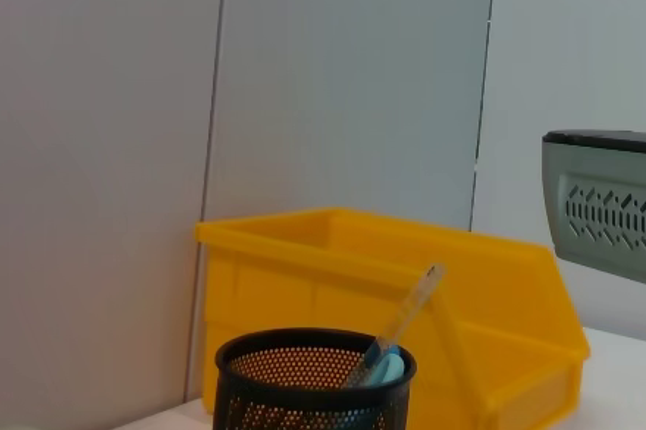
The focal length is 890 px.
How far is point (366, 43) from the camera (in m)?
0.755
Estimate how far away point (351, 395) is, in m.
0.343
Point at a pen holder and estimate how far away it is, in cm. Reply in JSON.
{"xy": [297, 401], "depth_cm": 33.9}
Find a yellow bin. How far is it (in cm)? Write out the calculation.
Pixel: (496, 342)
Opposite edges: (206, 300), (587, 353)
Size in pixels = √((587 − 206)² + (353 − 300)²) = 385 px
Physical size ≈ 24.5 cm
Distance = focal length × physical size / size in pixels = 890 × 24.5 / 385 = 56.6 cm
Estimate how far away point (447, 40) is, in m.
0.881
